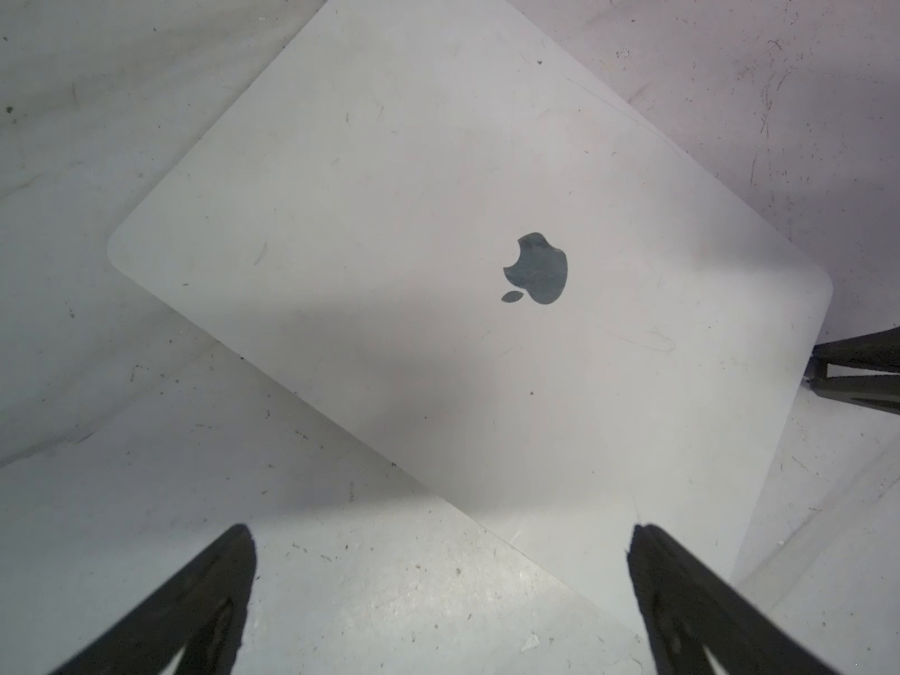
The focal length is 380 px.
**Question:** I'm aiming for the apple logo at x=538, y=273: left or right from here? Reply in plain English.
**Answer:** Measured against the claw, the apple logo at x=538, y=273 lies right.

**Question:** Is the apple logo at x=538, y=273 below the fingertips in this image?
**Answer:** No.

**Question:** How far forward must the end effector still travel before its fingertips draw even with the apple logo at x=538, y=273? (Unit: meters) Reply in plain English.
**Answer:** Along where the gripper points, the separation between its tips and the apple logo at x=538, y=273 is 0.112 meters.

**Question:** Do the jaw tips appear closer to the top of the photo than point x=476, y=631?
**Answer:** Yes.

